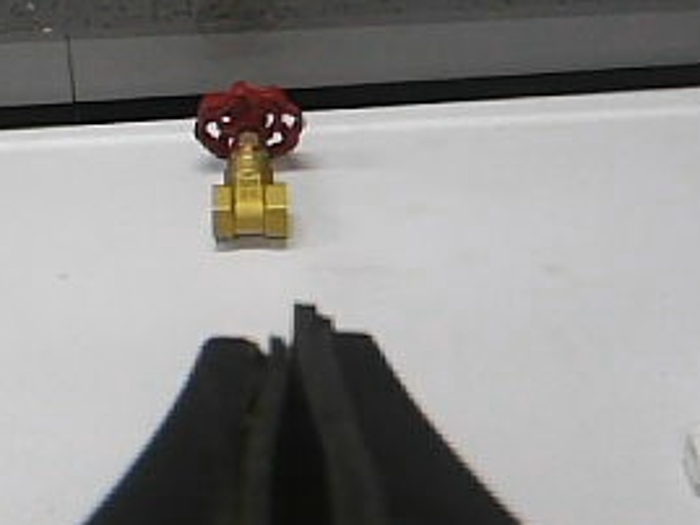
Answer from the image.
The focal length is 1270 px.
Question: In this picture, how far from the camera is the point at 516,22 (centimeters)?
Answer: 62.8 cm.

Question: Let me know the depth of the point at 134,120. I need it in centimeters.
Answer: 64.1 cm.

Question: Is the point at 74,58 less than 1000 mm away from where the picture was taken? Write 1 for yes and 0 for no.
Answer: 1

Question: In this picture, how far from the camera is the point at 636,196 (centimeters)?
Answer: 59.5 cm.

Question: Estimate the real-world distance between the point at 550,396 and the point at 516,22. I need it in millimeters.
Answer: 212 mm.

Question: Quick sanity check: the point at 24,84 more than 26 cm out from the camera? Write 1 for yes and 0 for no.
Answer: 1

